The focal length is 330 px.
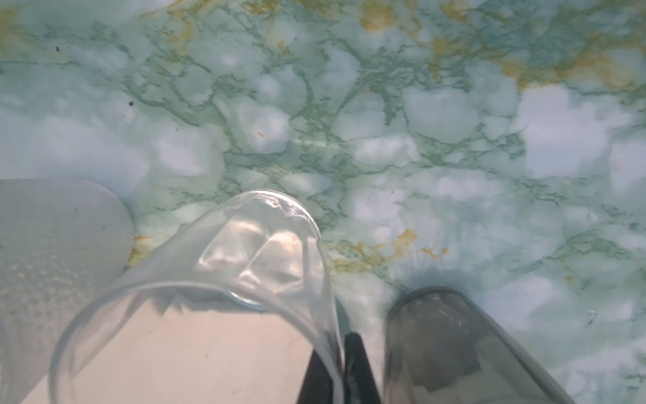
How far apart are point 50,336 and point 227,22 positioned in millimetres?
125

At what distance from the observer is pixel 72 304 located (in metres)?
0.118

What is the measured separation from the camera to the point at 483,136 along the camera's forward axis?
0.500 ft

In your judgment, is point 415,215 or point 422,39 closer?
point 422,39

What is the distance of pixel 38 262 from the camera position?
0.355ft

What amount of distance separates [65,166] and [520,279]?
0.233 m

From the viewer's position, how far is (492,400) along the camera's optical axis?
0.102m

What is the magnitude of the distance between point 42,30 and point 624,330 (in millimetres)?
322

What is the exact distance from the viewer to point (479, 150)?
0.154m

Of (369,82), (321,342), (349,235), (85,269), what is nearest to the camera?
(321,342)

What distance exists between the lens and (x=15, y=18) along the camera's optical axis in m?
0.141

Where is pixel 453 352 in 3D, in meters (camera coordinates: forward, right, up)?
(0.125, 0.048, -0.051)

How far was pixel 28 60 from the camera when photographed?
0.146 m

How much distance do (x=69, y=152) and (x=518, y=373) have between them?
0.204 m

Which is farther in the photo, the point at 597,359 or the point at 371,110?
the point at 597,359

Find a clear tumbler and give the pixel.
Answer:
[253, 237]

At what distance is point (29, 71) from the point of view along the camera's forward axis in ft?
0.483

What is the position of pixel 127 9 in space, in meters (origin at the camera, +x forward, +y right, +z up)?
(0.139, -0.086, 0.080)
